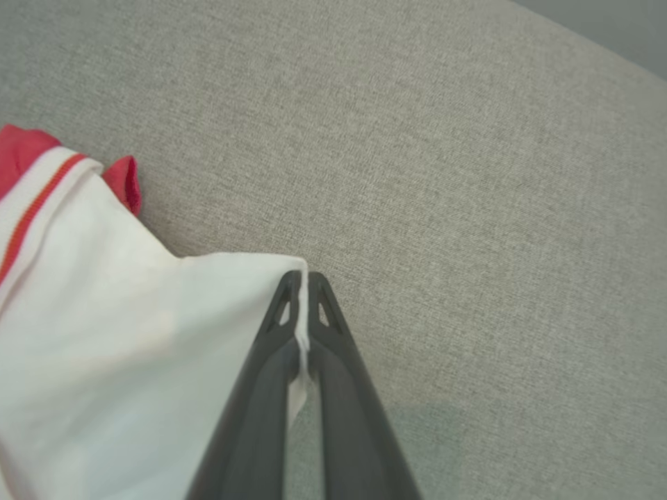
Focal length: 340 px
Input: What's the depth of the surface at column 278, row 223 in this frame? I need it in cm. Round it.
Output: 15 cm
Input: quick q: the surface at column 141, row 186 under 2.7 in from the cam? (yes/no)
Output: no
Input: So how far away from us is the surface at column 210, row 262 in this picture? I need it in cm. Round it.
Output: 12 cm
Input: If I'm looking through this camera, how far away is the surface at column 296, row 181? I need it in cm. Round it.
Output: 16 cm
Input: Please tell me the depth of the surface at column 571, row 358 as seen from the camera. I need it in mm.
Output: 179 mm
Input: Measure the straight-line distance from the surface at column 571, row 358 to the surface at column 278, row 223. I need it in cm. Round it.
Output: 16 cm
